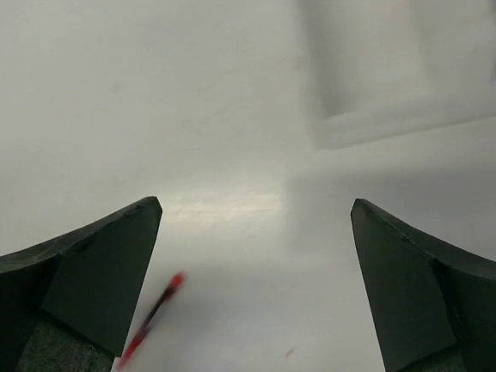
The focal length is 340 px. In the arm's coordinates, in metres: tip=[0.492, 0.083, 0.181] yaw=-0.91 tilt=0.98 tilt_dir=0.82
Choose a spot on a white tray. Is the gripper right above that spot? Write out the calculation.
White tray: at (371, 118)
Where the gripper would land: (303, 200)
Offset right in the image ≈ 0.061 m
Offset up in the image ≈ 0.072 m
Image right, in the arm's axes = (cos(yaw), sin(yaw)) = (cos(-0.91), sin(-0.91)) = (0.614, -0.790)
Image up, in the arm's axes = (-sin(yaw), cos(yaw)) = (0.790, 0.614)
Move = offset right * image right + offset up * image up = 0.061 * (0.614, -0.790) + 0.072 * (0.790, 0.614) = (0.094, -0.004) m
Goal = tip + move = (0.492, 0.083) + (0.094, -0.004) = (0.586, 0.079) m
Length of the move = sqrt(0.094^2 + (-0.004)^2) = 0.094 m
Lined up (within 0.02 m)? 0.094 >= 0.02, so no
